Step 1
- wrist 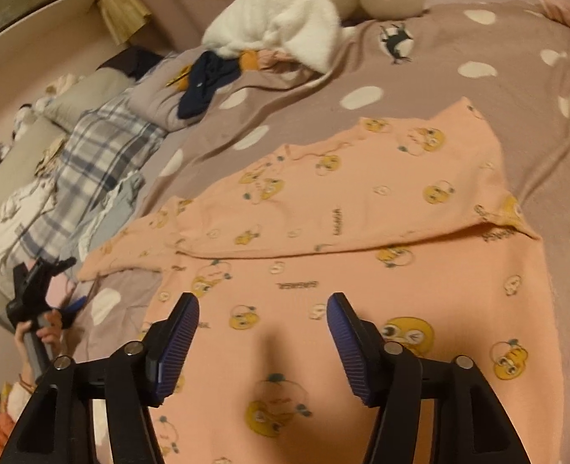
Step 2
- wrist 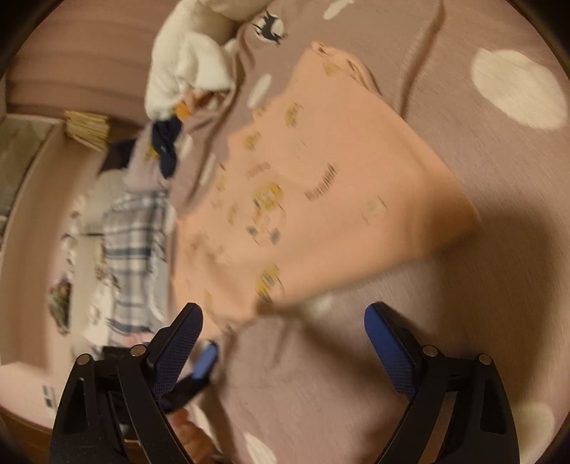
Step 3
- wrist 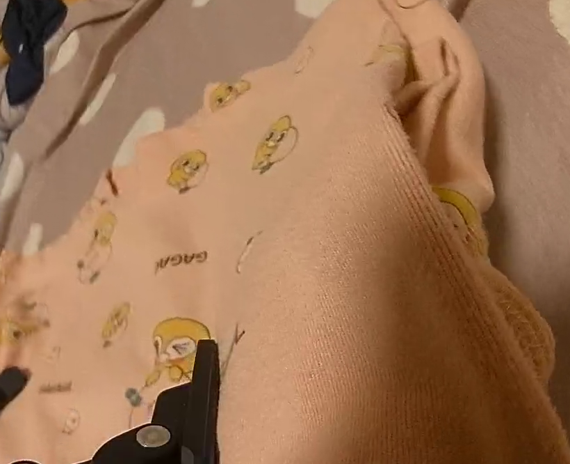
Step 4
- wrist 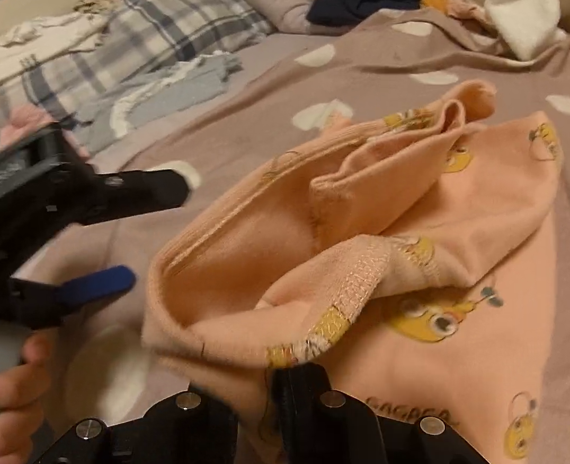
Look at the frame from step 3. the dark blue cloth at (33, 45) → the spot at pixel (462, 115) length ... 703 mm.
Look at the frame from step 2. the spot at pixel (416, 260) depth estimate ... 83 mm.
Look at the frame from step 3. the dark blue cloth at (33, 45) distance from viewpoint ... 569 mm.
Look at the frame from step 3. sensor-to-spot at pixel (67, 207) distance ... 344 mm.
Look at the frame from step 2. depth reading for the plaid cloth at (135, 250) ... 650 mm.
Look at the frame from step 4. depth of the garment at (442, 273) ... 111 mm.
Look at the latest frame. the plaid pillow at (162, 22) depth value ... 519 mm.
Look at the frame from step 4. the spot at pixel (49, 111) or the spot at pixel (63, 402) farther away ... The spot at pixel (49, 111).
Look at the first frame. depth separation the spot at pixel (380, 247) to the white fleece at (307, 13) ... 185 mm.
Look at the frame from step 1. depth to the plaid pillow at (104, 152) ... 588 mm.
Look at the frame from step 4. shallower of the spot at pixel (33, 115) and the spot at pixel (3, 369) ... The spot at pixel (3, 369).
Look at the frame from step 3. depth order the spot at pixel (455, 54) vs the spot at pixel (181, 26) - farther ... The spot at pixel (181, 26).
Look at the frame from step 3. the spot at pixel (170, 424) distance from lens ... 81 mm.
